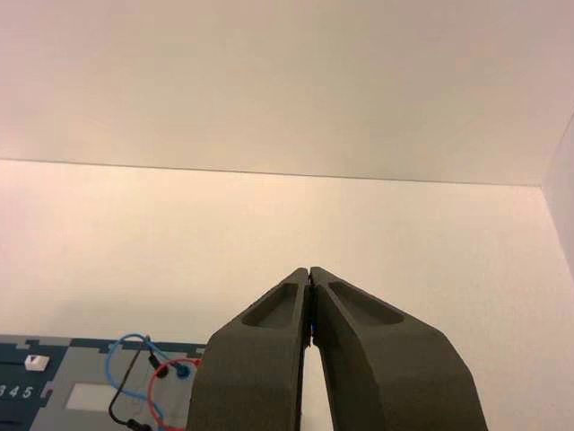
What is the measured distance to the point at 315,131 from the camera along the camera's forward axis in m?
0.627

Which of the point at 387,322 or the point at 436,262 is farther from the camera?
the point at 436,262

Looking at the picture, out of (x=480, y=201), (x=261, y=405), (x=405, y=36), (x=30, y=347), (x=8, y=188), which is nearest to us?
(x=261, y=405)

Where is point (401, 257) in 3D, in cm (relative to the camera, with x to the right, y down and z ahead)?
(16.8, 6.2, 56.1)

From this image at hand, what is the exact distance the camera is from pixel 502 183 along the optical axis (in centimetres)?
63.8

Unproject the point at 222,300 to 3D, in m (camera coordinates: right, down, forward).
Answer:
(-0.090, 0.120, 0.537)

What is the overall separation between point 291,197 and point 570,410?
462 millimetres

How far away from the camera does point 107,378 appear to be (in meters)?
0.387

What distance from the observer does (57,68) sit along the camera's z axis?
0.627m

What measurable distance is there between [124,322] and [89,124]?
38.9 cm

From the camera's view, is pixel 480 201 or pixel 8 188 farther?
pixel 8 188

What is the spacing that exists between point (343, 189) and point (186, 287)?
0.308 m

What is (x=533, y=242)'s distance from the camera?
1.832 feet

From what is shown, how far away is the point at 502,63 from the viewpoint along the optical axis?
502mm

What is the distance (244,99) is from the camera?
607 mm

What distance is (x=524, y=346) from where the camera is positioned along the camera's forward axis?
0.459 metres

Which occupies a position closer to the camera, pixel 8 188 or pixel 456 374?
pixel 456 374

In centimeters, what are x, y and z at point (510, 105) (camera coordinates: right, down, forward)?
(31.8, -15.6, 54.1)

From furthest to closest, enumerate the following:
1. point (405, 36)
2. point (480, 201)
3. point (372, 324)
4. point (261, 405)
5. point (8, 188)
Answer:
1. point (8, 188)
2. point (480, 201)
3. point (405, 36)
4. point (372, 324)
5. point (261, 405)

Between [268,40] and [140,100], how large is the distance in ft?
0.826

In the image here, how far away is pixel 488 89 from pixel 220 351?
0.577 metres

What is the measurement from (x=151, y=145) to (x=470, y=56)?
54.5cm

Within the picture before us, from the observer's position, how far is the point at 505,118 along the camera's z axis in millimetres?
555
